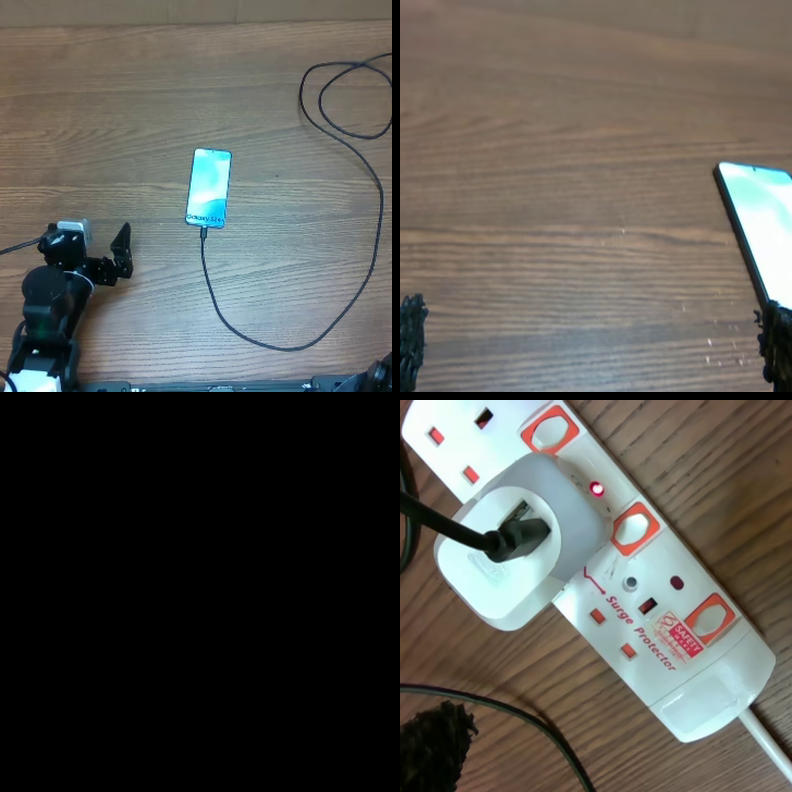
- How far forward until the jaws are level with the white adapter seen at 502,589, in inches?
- roughly 2.1 inches
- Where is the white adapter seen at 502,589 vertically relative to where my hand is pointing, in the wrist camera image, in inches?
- up: 0.6 inches
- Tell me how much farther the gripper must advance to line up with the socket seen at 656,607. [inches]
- roughly 2.9 inches
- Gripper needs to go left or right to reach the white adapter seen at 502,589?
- left
